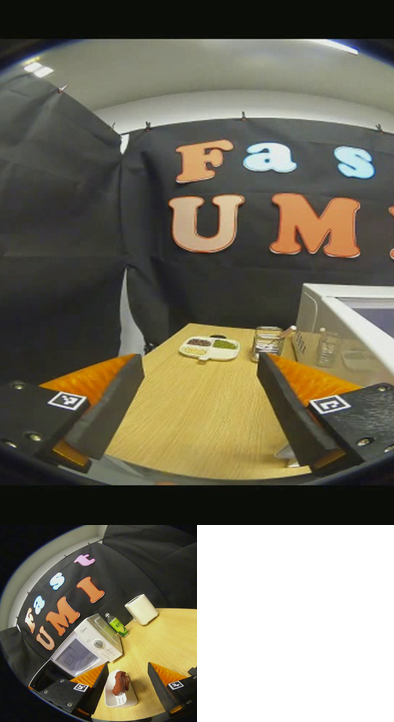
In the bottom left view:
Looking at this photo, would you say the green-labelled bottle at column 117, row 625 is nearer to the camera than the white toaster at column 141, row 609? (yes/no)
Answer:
no
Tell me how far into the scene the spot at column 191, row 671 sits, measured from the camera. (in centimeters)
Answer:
6.7cm
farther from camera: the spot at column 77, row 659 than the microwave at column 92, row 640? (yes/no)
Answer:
yes
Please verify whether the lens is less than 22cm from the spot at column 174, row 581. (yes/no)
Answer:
no
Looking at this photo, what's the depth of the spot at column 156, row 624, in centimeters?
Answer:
35.5cm
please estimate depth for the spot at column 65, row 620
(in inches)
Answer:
35.8in
